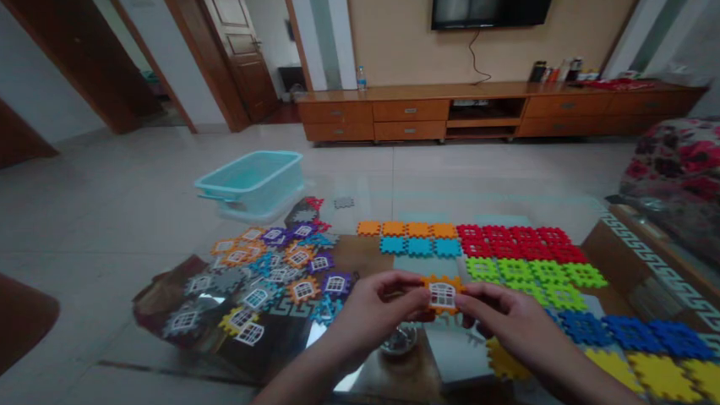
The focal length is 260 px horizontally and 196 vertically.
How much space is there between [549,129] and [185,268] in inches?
83.85

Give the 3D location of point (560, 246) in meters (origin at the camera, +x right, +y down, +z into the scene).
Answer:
(0.404, 0.114, 0.522)

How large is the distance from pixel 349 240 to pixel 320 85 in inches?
66.70

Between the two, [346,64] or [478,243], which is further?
[346,64]

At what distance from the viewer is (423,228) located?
0.60 metres

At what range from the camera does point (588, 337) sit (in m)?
0.39

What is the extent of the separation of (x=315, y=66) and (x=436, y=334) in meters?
2.17

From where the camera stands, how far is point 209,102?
2309mm

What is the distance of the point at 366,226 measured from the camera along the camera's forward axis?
2.056ft

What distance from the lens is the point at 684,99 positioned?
1.29m

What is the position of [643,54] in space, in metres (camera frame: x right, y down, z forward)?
(1.863, -1.270, 1.417)

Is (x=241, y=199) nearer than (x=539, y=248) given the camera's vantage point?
No

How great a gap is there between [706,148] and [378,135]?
61.03 inches

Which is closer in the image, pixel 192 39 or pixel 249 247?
pixel 249 247

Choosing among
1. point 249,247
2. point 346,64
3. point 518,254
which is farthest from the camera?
point 346,64

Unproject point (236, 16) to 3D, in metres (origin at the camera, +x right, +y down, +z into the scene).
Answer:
(-1.138, -2.248, 2.174)

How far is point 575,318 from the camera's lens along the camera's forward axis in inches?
16.13

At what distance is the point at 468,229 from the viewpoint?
58.6 cm

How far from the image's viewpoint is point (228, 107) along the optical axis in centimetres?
236.2

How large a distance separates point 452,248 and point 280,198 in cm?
44.7

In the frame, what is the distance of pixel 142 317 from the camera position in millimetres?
710

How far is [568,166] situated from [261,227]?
2123mm

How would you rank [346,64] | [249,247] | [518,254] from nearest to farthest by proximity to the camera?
1. [518,254]
2. [249,247]
3. [346,64]
